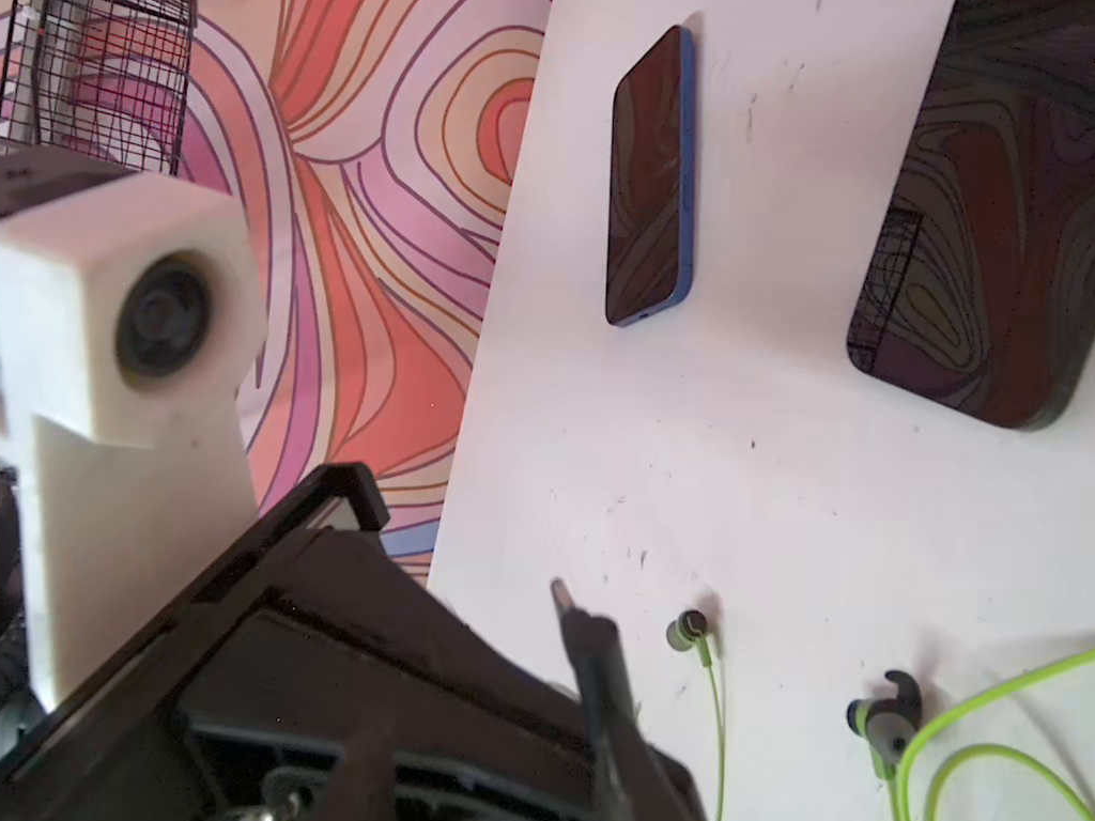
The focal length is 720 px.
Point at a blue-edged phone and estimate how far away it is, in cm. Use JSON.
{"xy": [650, 258], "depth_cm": 38.3}
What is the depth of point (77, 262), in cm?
9.4
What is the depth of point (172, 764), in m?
0.118
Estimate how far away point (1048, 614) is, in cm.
18.6
